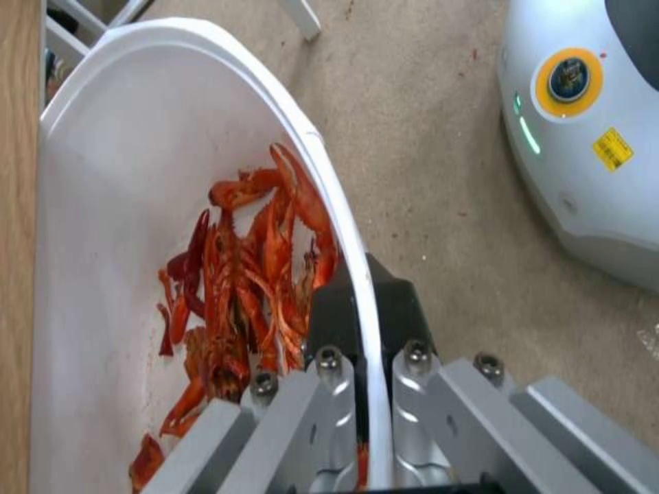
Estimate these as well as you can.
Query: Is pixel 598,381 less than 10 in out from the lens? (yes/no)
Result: no
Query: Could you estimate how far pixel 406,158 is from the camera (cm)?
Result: about 83.7 cm
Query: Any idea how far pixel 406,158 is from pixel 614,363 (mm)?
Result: about 514 mm
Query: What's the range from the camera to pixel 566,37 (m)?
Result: about 0.495 m
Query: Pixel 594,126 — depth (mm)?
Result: about 470 mm
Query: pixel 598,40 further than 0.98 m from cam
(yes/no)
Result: no
